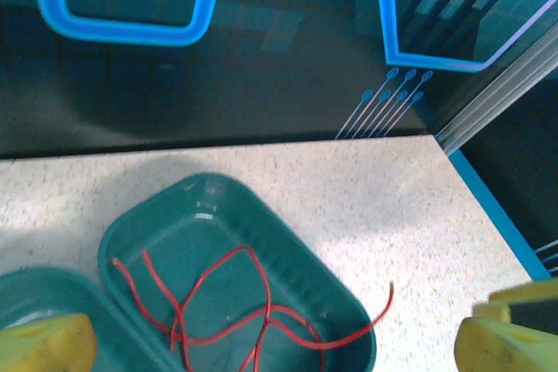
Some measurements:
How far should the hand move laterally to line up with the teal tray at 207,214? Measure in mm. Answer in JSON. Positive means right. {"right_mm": -74}
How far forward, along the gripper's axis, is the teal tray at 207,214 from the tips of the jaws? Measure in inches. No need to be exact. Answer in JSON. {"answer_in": 11}
